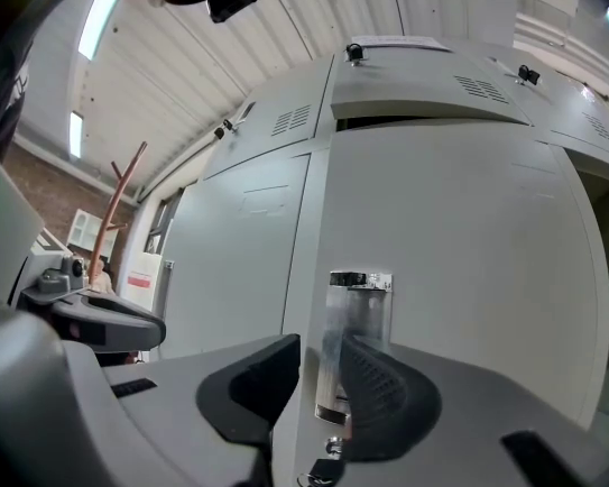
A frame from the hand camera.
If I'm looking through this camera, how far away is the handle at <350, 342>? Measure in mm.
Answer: The estimated depth of the handle at <350, 342> from the camera is 91 mm.
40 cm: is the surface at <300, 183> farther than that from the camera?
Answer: No.
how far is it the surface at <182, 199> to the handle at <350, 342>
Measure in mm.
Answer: A straight line from the surface at <182, 199> to the handle at <350, 342> would be 363 mm long.
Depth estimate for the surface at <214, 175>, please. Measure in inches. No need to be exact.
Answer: The surface at <214, 175> lies at roughly 12 in from the camera.
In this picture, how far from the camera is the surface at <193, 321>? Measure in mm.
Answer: The camera sees the surface at <193, 321> at a depth of 188 mm.
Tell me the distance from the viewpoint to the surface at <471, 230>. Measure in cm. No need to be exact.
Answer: The camera sees the surface at <471, 230> at a depth of 9 cm.
